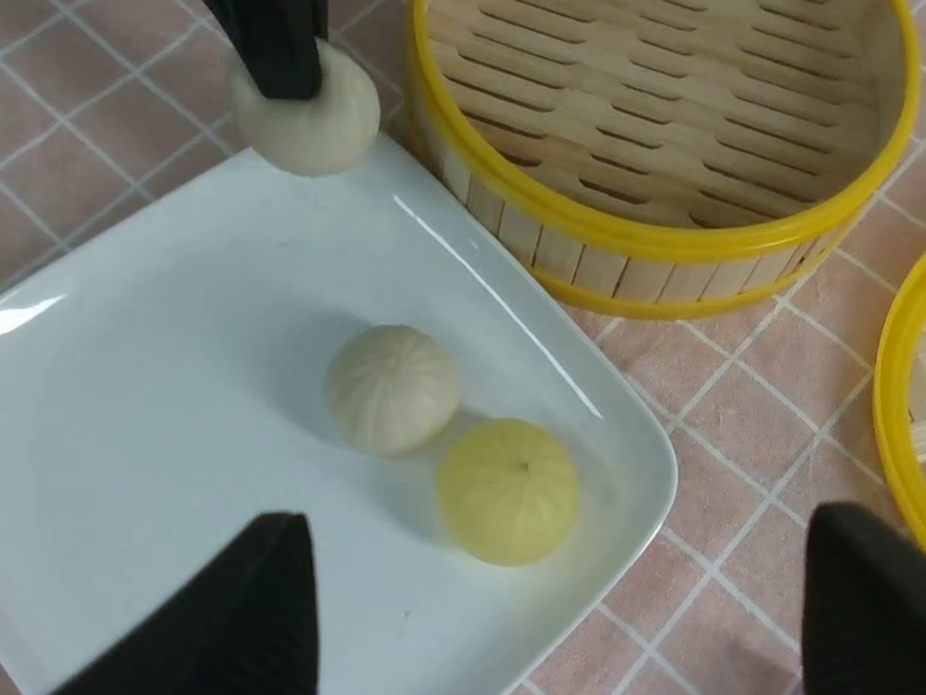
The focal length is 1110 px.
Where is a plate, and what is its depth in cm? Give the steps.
Location: (102, 421)
Endpoints: (0, 658), (556, 304)
Span in the image = sqrt((556 - 0)**2 + (658 - 304)**2) = 659 px
Physical span ~ 24.7 cm
Distance = focal length * physical span / span in the image = 1110 * 24.7 / 659 = 41.6 cm
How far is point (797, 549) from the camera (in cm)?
45.0
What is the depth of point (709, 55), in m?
0.528
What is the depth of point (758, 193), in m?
0.489
